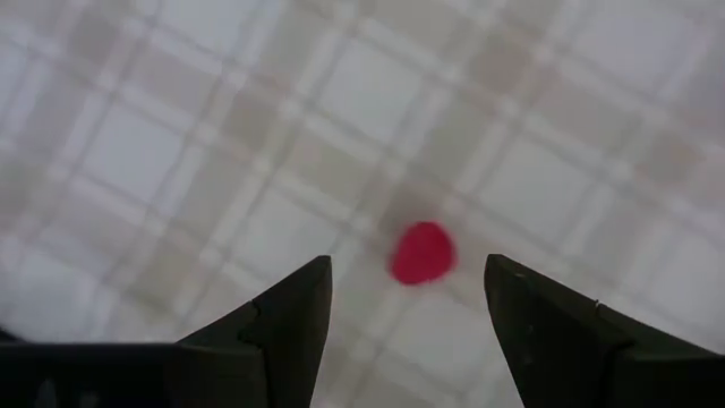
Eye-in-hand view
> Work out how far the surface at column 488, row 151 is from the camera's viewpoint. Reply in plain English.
In camera coordinates, the surface at column 488, row 151 has a depth of 5.8 inches.
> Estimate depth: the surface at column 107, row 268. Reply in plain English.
From the viewpoint of this photo, the surface at column 107, row 268 is 6.0 inches away.
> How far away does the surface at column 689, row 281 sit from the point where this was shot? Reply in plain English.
The distance from the camera to the surface at column 689, row 281 comes out to 5.8 inches.
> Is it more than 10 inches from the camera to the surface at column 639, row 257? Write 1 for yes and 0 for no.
0
